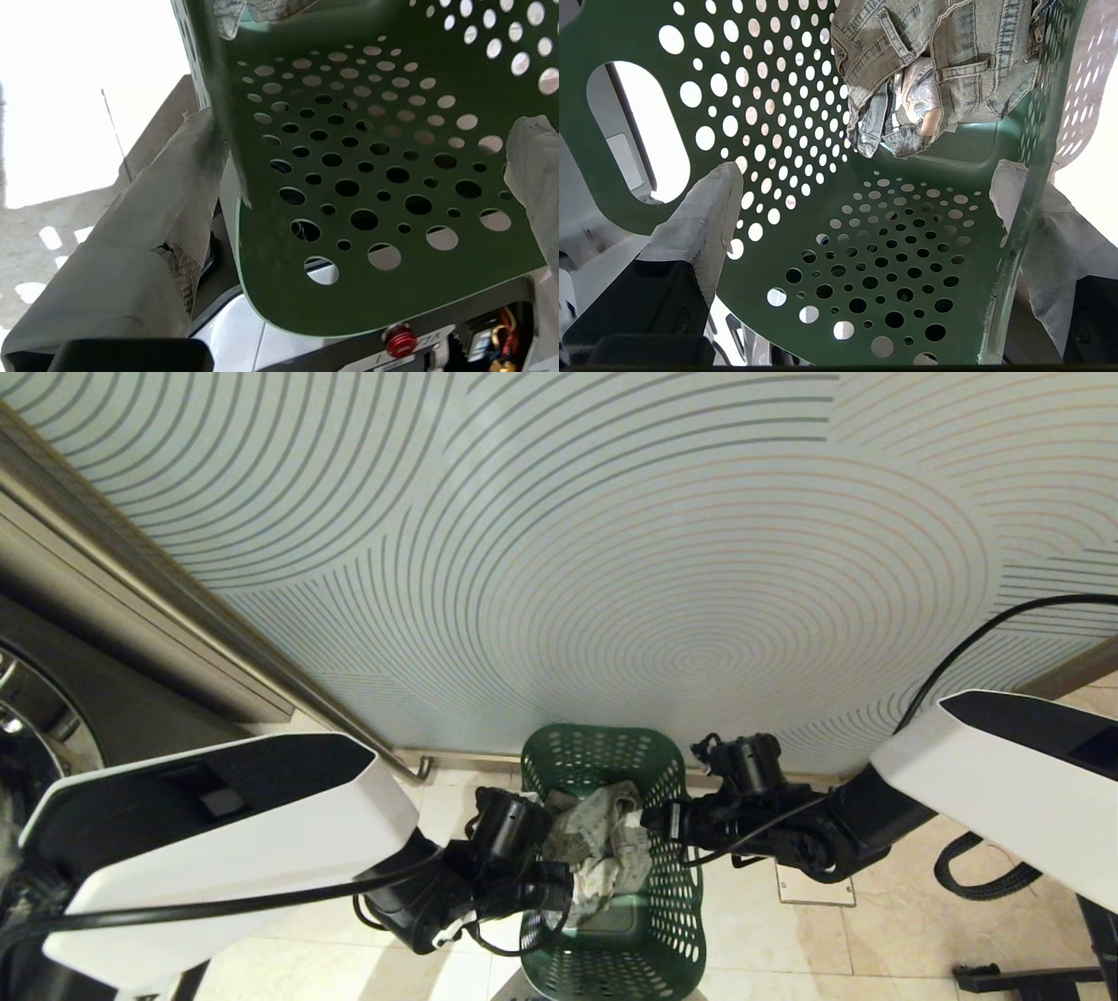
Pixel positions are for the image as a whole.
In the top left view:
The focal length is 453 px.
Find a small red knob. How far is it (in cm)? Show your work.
Position in the image: (401, 341)
Opposite edges: (385, 348), (415, 333)
Span in pixels = sqrt((415 - 385)^2 + (348 - 333)^2) = 34 px
Real span ≈ 2.7 cm
Depth = focal length * real span / span in pixels = 453 * 2.7 / 34 = 36.0 cm
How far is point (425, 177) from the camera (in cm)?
25.4
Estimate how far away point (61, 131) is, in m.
0.471
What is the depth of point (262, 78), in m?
0.343
